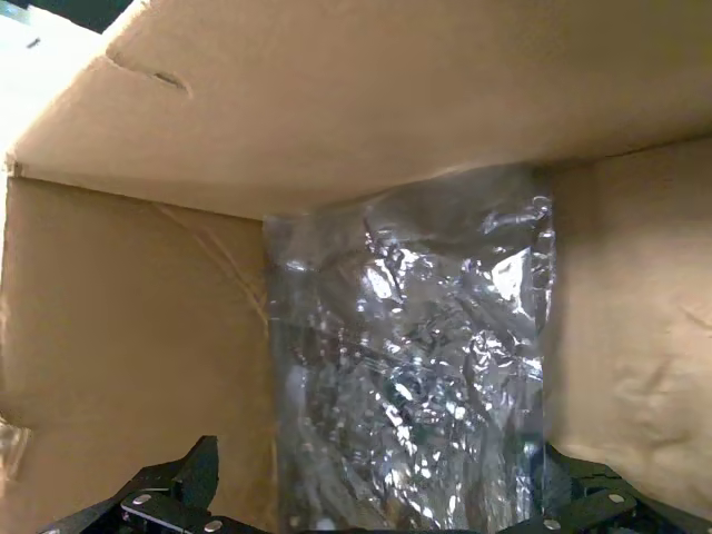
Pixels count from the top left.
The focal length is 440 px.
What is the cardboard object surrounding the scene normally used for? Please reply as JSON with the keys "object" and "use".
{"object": "cardboard box", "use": "packing, storing or shipping items"}
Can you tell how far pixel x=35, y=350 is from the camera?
17.3 cm.
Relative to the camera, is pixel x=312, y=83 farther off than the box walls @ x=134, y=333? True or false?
False.
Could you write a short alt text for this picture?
A shiny, crinkled plastic bag sits inside a brown cardboard box, with black gripper parts at the bottom edge.
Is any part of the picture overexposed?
Yes, the upper left corner is washed out to white, and there are bright glints on the shiny plastic.
